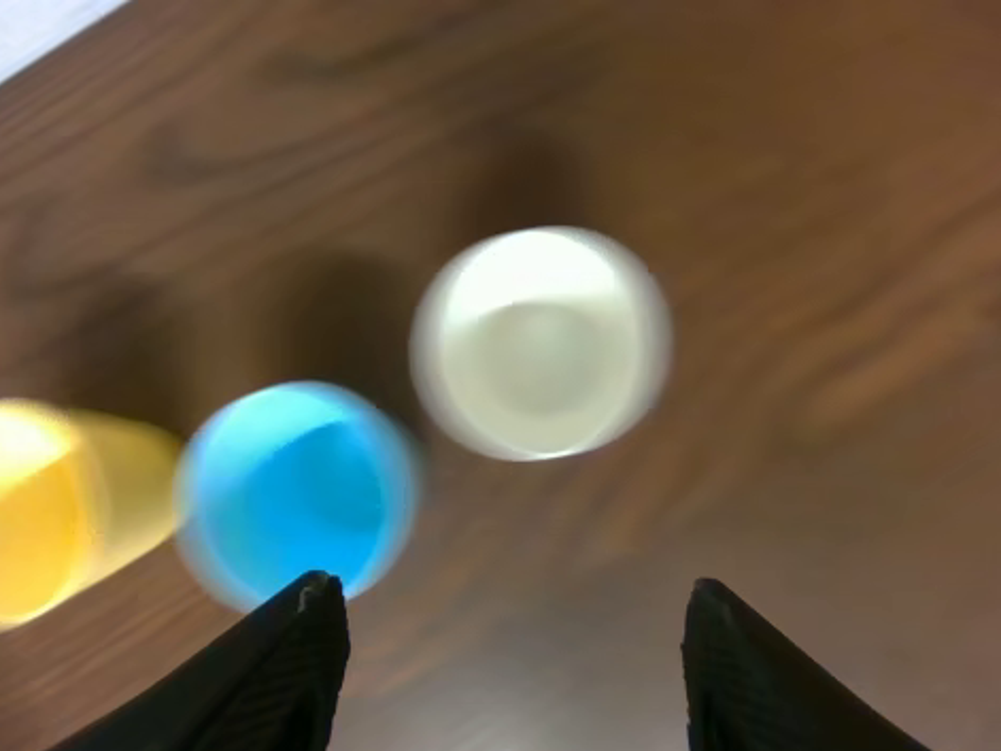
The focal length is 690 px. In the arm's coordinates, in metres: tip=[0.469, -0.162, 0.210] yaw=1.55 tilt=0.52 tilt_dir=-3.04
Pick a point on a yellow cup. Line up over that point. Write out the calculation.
Yellow cup: pixel (32, 503)
Going straight down, the gripper lands at: (542, 501)
Offset right in the picture ~ -0.195 m
Offset up in the picture ~ 0.002 m
Picture right, in the arm's axes = (cos(yaw), sin(yaw)) = (cos(1.55), sin(1.55)) = (0.021, 1.000)
Picture up, in the arm's axes = (-sin(yaw), cos(yaw)) = (-1.000, 0.021)
Move = offset right * picture right + offset up * picture up = -0.195 * (0.021, 1.000) + 0.002 * (-1.000, 0.021) = (-0.006, -0.195) m
Target = tip + move = (0.469, -0.162) + (-0.006, -0.195) = (0.463, -0.357) m
Length of the move = sqrt((-0.006)**2 + (-0.195)**2) = 0.195 m
Lined up to begin with (within 0.02 m)? 0.195 >= 0.02, so no
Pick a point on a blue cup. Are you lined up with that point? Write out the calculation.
Blue cup: pixel (296, 464)
Going straight down, the gripper lands at: (542, 501)
Offset right in the picture ~ -0.108 m
Offset up in the picture ~ 0.016 m
Picture right, in the arm's axes = (cos(yaw), sin(yaw)) = (cos(1.55), sin(1.55)) = (0.021, 1.000)
Picture up, in the arm's axes = (-sin(yaw), cos(yaw)) = (-1.000, 0.021)
Move = offset right * picture right + offset up * picture up = -0.108 * (0.021, 1.000) + 0.016 * (-1.000, 0.021) = (-0.018, -0.108) m
Target = tip + move = (0.469, -0.162) + (-0.018, -0.108) = (0.451, -0.270) m
Length of the move = sqrt((-0.018)**2 + (-0.108)**2) = 0.109 m
Lined up (within 0.02 m)? 0.109 >= 0.02, so no
